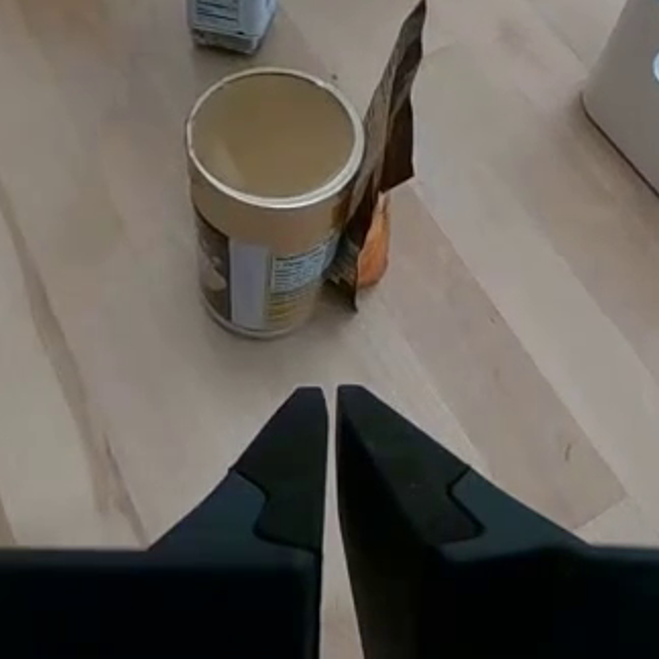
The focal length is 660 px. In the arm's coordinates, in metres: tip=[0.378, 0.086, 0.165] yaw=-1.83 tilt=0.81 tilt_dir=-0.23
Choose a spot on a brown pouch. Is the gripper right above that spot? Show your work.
Brown pouch: pixel (356, 269)
Going straight down, the gripper lands at: (302, 530)
Offset right in the image ≈ 0.023 m
Offset up in the image ≈ 0.097 m
Image right, in the arm's axes = (cos(yaw), sin(yaw)) = (cos(-1.83), sin(-1.83)) = (-0.256, -0.967)
Image up, in the arm's axes = (-sin(yaw), cos(yaw)) = (0.967, -0.256)
Move = offset right · image right + offset up · image up = 0.023 · (-0.256, -0.967) + 0.097 · (0.967, -0.256) = (0.088, -0.047) m
New position = tip + move = (0.378, 0.086) + (0.088, -0.047) = (0.466, 0.039) m
Distance to move = √(0.088² + (-0.047)²) = 0.100 m
Lined up (within 0.02 m)? 0.100 ≥ 0.02, so no
